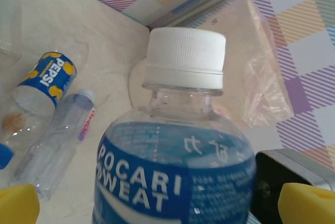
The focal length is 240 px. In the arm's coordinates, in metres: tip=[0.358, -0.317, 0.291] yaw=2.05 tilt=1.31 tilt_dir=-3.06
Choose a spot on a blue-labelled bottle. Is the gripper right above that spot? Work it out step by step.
Blue-labelled bottle: at (175, 185)
Going straight down, the gripper lands at: (158, 196)
Gap right in the picture ≈ -0.007 m (measured in the arm's xy plane; from this camera angle, the point appears right of the landing spot)
Gap up in the picture ≈ 0.000 m
Picture right, in the arm's axes = (cos(yaw), sin(yaw)) = (cos(2.05), sin(2.05)) = (-0.461, 0.887)
Picture up, in the arm's axes = (-sin(yaw), cos(yaw)) = (-0.887, -0.461)
Move = gap right * picture right + gap up * picture up = -0.007 * (-0.461, 0.887) + 0.000 * (-0.887, -0.461) = (0.003, -0.006) m
New position = tip + move = (0.358, -0.317) + (0.003, -0.006) = (0.361, -0.323) m
Distance to move = sqrt(0.003^2 + (-0.006)^2) = 0.007 m
Lined up (within 0.02 m)? 0.007 < 0.02, so yes
